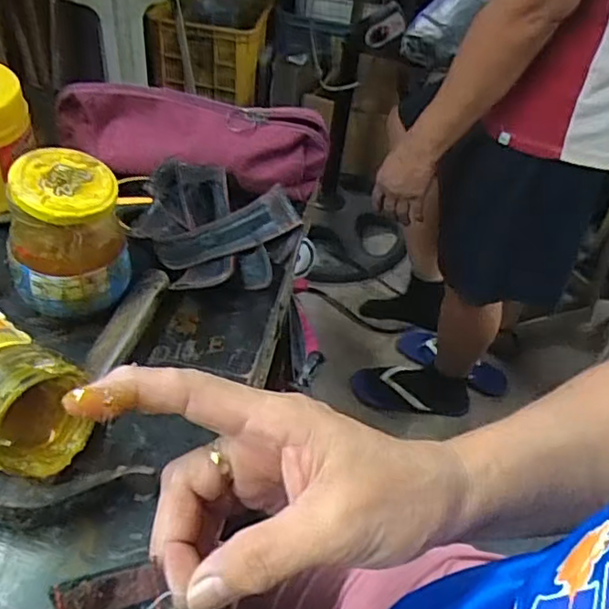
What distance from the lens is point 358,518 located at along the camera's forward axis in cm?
22.4

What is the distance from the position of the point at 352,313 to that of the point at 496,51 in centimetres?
87.7

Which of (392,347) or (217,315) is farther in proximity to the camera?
(392,347)

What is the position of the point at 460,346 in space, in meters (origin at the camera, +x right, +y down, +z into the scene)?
(0.290, 0.077, 1.160)

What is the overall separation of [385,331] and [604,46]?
88.1 cm

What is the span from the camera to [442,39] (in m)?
1.489

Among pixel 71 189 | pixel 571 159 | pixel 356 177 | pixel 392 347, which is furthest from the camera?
pixel 356 177

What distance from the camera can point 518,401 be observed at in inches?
55.73

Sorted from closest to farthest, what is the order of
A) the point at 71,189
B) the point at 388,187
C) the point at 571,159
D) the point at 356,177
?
the point at 71,189
the point at 571,159
the point at 388,187
the point at 356,177

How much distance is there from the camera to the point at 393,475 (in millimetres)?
237

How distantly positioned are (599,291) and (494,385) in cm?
45.4

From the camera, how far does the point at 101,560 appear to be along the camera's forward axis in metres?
0.306

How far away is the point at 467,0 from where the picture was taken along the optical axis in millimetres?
1468

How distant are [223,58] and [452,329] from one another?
1457 mm

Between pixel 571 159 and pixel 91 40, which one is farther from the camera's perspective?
pixel 91 40

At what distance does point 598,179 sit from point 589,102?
107mm

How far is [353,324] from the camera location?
1465mm

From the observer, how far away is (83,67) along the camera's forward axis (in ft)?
5.806

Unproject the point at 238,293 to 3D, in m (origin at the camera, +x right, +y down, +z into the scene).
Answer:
(-0.047, -0.008, 0.444)

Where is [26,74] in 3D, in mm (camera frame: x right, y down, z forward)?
(-1041, -863, 2339)

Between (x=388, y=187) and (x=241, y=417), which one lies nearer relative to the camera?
(x=241, y=417)

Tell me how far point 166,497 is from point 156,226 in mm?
270

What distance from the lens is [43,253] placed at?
1.223ft
